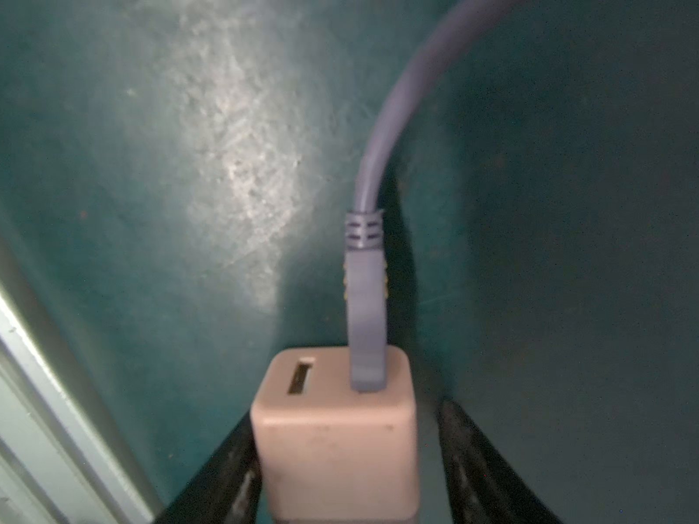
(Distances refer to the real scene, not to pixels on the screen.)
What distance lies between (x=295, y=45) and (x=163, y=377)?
3.99 inches

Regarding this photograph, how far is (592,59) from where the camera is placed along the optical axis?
6.0cm

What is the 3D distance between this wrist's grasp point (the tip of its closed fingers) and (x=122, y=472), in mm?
93

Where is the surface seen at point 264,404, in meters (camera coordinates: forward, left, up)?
(0.067, 0.019, -0.030)

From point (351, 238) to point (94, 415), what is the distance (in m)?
0.116

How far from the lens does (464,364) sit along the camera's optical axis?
8.8 centimetres

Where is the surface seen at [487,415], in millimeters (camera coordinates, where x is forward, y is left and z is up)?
(94, -44, -45)

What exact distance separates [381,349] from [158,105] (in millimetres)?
75

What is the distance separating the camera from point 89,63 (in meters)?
0.068

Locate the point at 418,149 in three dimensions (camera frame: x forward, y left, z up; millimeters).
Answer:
(68, -16, 25)

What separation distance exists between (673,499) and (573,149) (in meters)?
0.122

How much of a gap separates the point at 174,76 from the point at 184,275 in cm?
4.8

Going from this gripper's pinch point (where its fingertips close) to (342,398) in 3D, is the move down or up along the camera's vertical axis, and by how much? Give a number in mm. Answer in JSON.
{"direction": "up", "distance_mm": 20}

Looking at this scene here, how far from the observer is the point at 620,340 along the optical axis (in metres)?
0.082

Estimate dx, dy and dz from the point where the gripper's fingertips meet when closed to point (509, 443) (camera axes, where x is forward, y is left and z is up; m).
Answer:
(0.001, -0.052, -0.007)

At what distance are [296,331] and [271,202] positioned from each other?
0.120 ft

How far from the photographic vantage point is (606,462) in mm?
98

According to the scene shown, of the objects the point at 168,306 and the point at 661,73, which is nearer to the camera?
the point at 661,73

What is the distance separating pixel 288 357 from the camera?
8.1 cm

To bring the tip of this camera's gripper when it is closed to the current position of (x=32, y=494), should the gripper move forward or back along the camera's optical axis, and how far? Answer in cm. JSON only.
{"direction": "forward", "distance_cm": 2.0}

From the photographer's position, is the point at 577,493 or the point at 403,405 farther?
the point at 577,493

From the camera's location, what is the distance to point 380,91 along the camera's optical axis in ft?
0.213

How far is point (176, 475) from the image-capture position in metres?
0.116

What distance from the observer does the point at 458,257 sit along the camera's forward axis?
0.077 m
